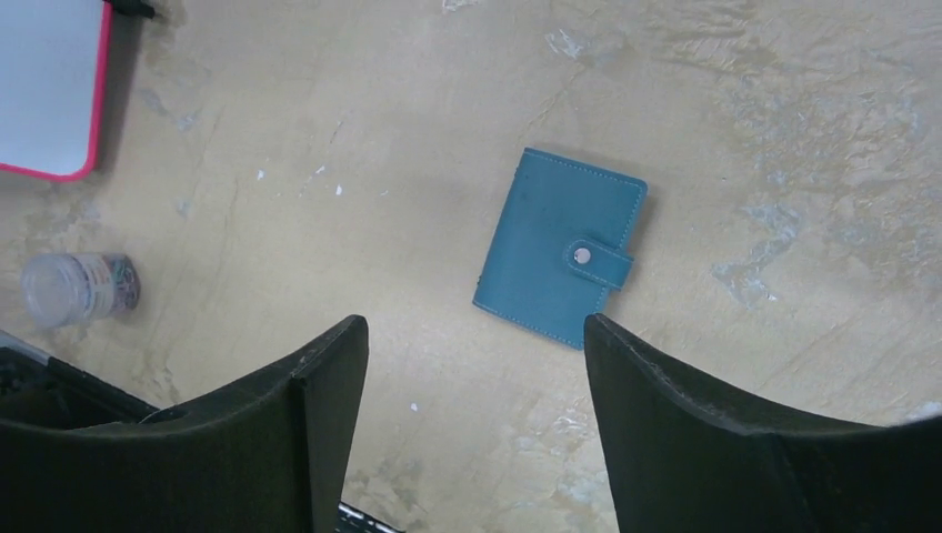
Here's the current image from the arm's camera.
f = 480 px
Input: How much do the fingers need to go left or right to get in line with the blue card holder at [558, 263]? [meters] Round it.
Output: 0.05 meters to the right
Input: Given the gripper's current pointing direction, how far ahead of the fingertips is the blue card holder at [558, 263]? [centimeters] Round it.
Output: 10 centimeters
